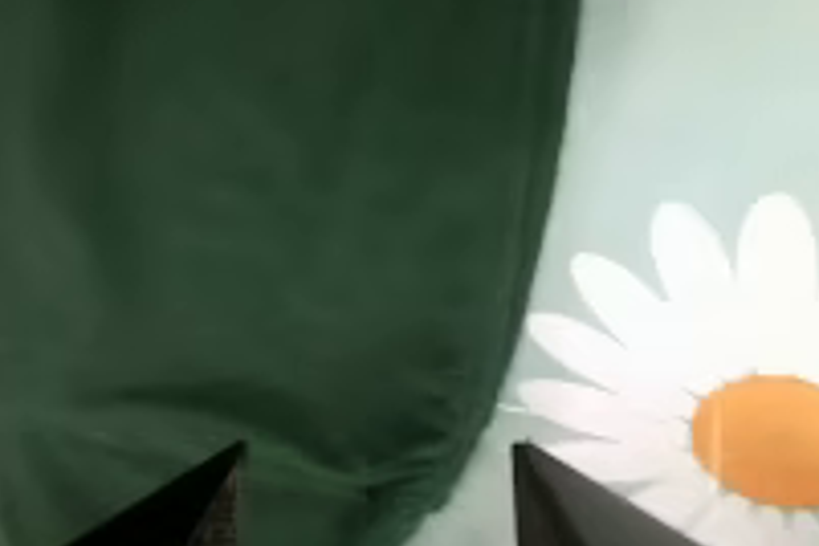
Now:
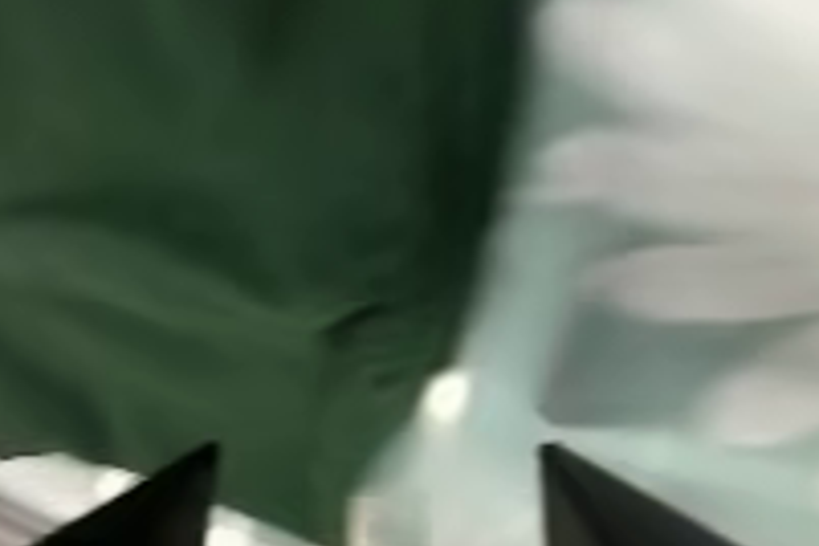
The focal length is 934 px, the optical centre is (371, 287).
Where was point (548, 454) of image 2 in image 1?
on the gripper
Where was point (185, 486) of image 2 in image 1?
on the gripper
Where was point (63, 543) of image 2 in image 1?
on the gripper
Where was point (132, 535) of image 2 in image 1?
on the gripper
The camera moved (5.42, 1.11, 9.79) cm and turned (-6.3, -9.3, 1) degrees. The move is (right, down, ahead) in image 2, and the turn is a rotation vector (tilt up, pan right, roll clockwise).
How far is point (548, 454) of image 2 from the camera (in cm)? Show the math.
Same point in image 1: it moves with the camera, so can't triangulate
Estimated depth ~ 18.8 cm
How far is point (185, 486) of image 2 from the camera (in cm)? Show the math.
Same point in image 1: it moves with the camera, so can't triangulate
Estimated depth ~ 16.8 cm
